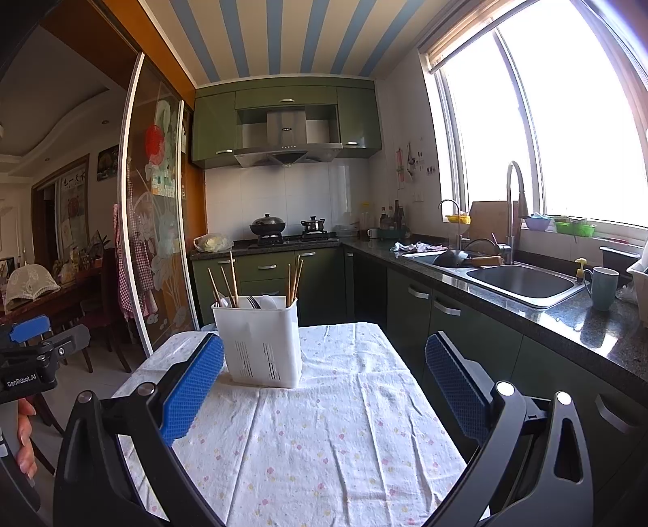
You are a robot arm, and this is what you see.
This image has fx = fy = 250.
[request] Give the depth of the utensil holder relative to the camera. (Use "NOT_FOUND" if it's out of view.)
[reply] 39.3 centimeters.
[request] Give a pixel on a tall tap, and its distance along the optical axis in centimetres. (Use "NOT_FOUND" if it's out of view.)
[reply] (510, 211), 79.5 centimeters
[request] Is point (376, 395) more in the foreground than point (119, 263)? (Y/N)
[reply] Y
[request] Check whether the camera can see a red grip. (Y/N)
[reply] N
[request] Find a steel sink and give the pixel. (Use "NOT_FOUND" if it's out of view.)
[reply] (522, 282)
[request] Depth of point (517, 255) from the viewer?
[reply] Close to 87.5 centimeters.
